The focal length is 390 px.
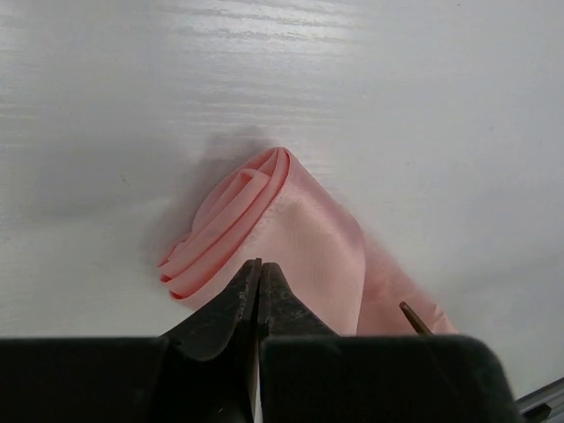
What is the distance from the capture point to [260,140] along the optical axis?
0.180 metres

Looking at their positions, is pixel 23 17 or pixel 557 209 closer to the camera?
pixel 23 17

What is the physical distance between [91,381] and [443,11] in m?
0.222

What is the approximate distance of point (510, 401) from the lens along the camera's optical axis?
0.032 m

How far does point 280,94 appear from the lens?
0.175m

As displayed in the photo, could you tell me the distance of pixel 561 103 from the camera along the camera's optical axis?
272 millimetres

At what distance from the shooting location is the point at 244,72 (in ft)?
0.535

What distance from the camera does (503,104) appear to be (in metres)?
0.245

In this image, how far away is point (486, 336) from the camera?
0.378m

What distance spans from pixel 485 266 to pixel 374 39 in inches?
8.83

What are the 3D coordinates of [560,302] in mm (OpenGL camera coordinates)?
(310, -101, -426)

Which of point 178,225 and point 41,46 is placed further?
point 178,225

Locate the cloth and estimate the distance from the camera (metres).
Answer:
[300,230], 0.175 metres

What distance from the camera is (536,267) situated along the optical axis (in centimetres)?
36.3

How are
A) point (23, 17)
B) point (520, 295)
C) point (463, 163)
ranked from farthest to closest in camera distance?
point (520, 295) → point (463, 163) → point (23, 17)

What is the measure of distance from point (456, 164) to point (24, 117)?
232 mm

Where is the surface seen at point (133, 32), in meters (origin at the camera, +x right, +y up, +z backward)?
(-0.053, 0.064, -0.139)
